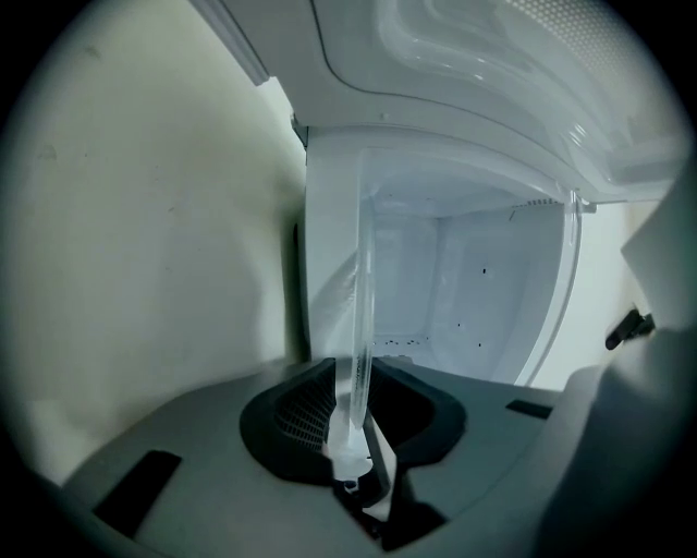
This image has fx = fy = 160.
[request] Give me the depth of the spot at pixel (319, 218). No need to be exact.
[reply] Estimated at 96 mm.
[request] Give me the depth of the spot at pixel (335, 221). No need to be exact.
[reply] Estimated at 99 mm.
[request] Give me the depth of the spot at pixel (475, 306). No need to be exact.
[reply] Estimated at 230 mm.
